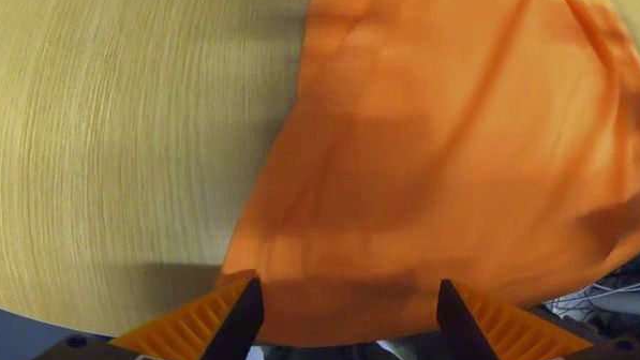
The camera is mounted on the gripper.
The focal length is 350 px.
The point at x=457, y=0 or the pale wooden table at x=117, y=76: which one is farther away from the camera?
The point at x=457, y=0
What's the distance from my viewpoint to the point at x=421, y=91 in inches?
Roughly 7.2 in
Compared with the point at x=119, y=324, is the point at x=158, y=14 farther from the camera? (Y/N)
Y
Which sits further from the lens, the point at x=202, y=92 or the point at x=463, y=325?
The point at x=202, y=92
